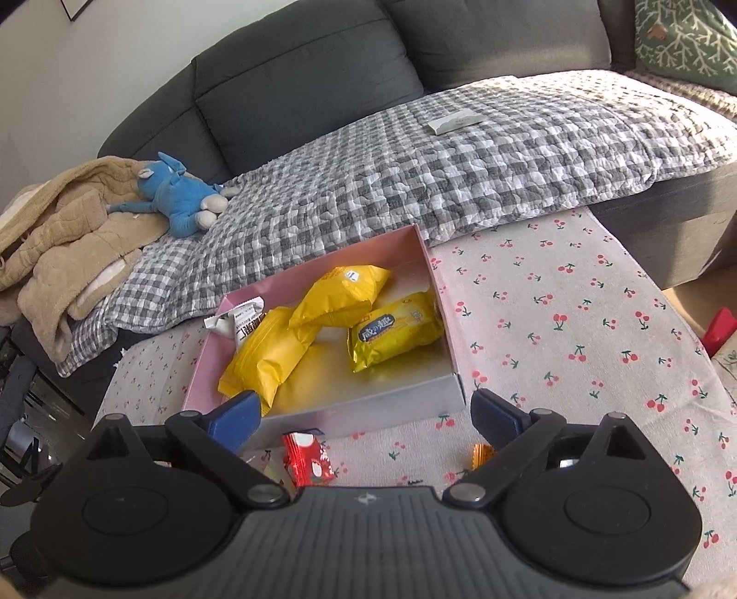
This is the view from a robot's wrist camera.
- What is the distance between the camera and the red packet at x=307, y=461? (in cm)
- Approximately 20.7cm
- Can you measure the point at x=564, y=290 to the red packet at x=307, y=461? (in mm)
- Approximately 251mm
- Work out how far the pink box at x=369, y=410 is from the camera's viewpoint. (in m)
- Approximately 0.230m
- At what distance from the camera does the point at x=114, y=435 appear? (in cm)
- Approximately 7.0cm
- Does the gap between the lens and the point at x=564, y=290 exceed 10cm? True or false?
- True
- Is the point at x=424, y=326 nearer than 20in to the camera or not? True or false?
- True
